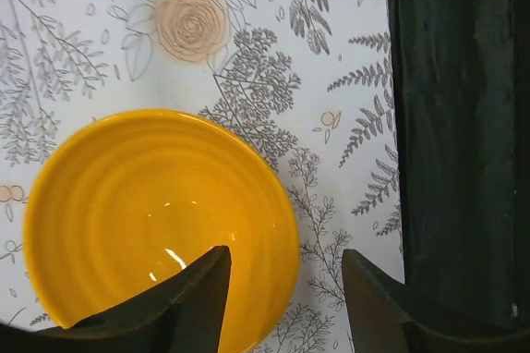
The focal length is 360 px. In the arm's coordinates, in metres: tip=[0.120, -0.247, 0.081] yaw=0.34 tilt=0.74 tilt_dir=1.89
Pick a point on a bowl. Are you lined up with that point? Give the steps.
Bowl: pixel (146, 189)
Going straight down, the gripper lands at: (284, 247)
Gap right in the image: about -0.075 m
Gap up in the image: about 0.023 m
Image right, in the arm's axes = (cos(yaw), sin(yaw)) = (cos(0.34), sin(0.34)) = (0.943, 0.333)
Image up, in the arm's axes = (-sin(yaw), cos(yaw)) = (-0.333, 0.943)
Move = gap right * image right + gap up * image up = -0.075 * (0.943, 0.333) + 0.023 * (-0.333, 0.943) = (-0.078, -0.003) m
Goal = tip + move = (0.120, -0.247) + (-0.078, -0.003) = (0.042, -0.250) m
Distance to move = sqrt((-0.078)^2 + (-0.003)^2) = 0.078 m
Lined up (within 0.02 m)? 0.078 >= 0.02, so no
